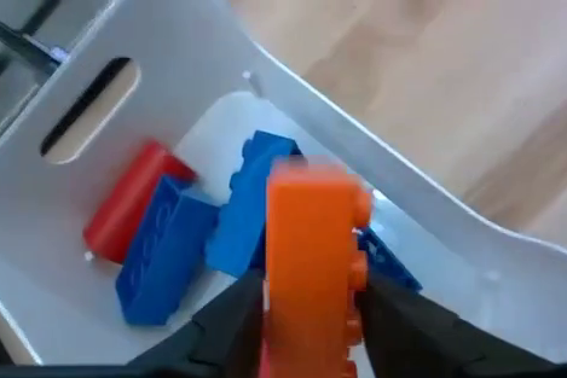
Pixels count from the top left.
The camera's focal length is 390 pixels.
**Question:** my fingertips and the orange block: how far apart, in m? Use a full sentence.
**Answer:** The orange block sits 0.02m from the gripper's fingertips.

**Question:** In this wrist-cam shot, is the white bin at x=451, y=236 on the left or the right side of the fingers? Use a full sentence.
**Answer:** With the gripper as reference, the white bin sits to the right.

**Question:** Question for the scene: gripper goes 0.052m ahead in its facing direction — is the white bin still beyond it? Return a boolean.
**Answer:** True

